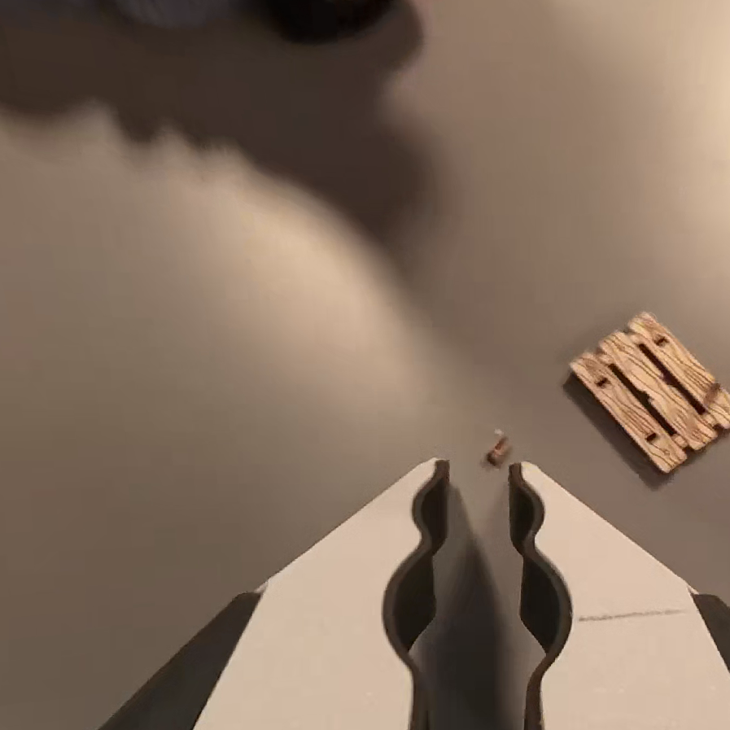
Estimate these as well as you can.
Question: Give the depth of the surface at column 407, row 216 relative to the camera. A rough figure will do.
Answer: 19cm

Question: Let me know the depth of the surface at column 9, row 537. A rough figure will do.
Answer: 17cm

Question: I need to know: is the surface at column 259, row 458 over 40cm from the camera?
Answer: no

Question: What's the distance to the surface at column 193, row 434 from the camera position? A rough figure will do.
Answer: 17cm

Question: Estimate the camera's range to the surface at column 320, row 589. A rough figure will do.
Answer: 9cm

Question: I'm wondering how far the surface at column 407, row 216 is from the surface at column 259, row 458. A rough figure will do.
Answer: 8cm

